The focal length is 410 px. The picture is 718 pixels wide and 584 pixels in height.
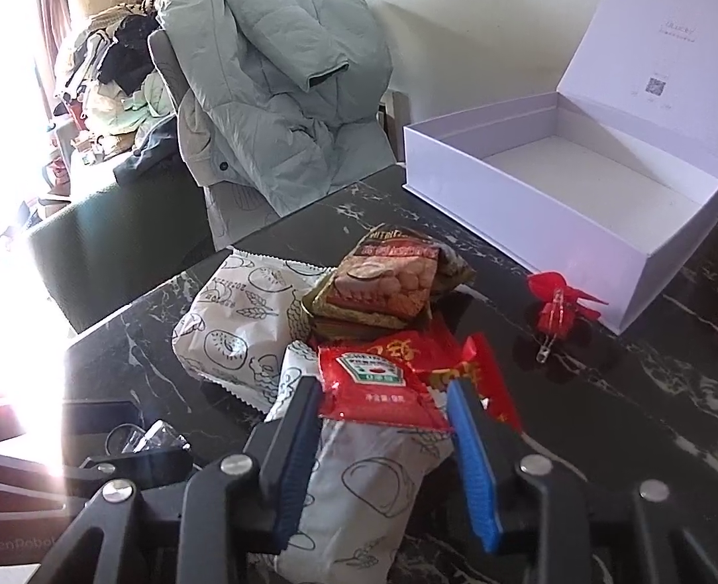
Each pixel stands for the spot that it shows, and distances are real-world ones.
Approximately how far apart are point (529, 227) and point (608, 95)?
24.8 centimetres

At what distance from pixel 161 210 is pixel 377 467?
3.209 ft

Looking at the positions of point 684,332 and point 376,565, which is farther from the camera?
point 684,332

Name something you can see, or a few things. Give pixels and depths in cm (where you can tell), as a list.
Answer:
- red Heinz ketchup packet (377,386): 13.6 cm
- grey-green jacket (267,88): 74.0 cm
- open white box (573,207)
- biscuit pack (387,284): 20.0 cm
- red snack bag (470,373)
- small red bow (556,303): 20.0 cm

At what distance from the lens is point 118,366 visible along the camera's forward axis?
24.1cm

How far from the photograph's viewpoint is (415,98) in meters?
0.876

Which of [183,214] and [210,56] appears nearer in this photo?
[210,56]

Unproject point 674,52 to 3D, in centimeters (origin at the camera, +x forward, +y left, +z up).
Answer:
(27.3, -32.6, 25.1)

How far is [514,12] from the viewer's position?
55.9 centimetres

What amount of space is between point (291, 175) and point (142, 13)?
78.73 inches

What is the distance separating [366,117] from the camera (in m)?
0.906

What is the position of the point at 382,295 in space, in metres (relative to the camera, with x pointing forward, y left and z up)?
(0.201, -0.012, -0.002)

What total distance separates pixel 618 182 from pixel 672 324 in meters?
0.186

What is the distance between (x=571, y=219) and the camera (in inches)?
8.13

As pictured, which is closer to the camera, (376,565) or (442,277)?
(376,565)

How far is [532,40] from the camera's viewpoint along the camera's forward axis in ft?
1.858

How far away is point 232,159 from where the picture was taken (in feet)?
2.465

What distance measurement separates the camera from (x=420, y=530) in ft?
0.496
